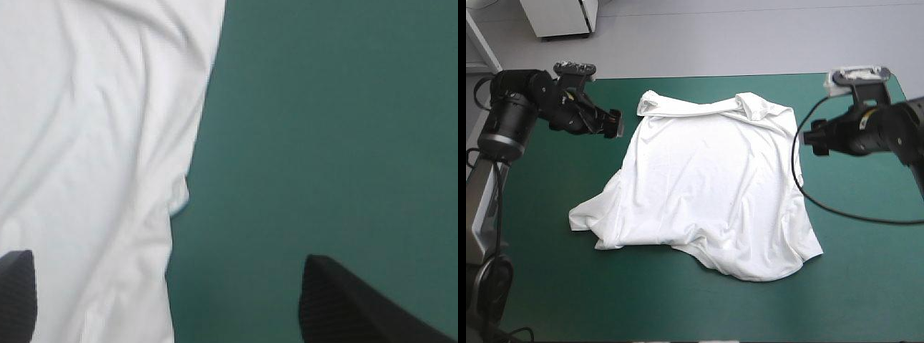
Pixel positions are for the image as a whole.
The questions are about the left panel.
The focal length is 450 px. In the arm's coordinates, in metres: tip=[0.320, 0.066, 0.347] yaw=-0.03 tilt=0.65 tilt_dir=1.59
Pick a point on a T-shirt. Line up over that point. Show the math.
T-shirt: pixel (18, 141)
Where the gripper would land: (174, 293)
Offset right in the image ≈ -0.142 m
Offset up in the image ≈ 0.131 m
Image right, in the arm's axes = (cos(yaw), sin(yaw)) = (cos(-0.03), sin(-0.03)) = (1.000, -0.030)
Image up, in the arm's axes = (-sin(yaw), cos(yaw)) = (0.030, 1.000)
Move = offset right × image right + offset up × image up = -0.142 × (1.000, -0.030) + 0.131 × (0.030, 1.000) = (-0.138, 0.135) m
Target = tip + move = (0.320, 0.066) + (-0.138, 0.135) = (0.182, 0.201) m
Length of the move = √((-0.138)² + 0.135²) = 0.193 m
Lined up before moving (within 0.02 m)? 0.193 ≥ 0.02, so no
